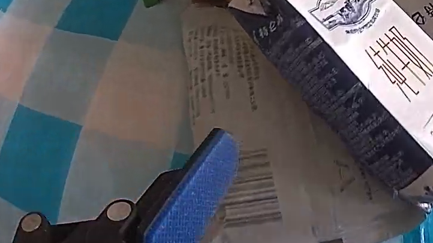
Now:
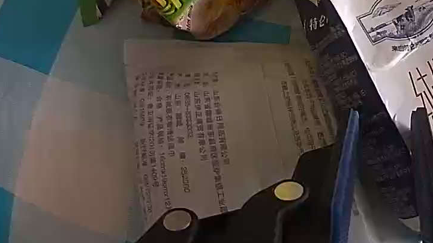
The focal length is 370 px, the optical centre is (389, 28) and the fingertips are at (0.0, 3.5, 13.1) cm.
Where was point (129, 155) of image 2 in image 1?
[183, 84]
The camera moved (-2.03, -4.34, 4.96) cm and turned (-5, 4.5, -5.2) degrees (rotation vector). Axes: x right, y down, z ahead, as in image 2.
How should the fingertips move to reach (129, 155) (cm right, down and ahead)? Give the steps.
Same point in image 1: (183, 84)
Lens distortion: too large to triangulate
Depth by eye ≈ 11.4 cm
Right of the camera ≈ -10.3 cm
Down from the camera ≈ 5.1 cm
Offset = (right, down, depth) - fingertips = (-10.3, 5.1, 11.4) - (0.0, 3.5, 13.1) = (-10.3, 1.6, -1.7) cm
Between the fingers? no
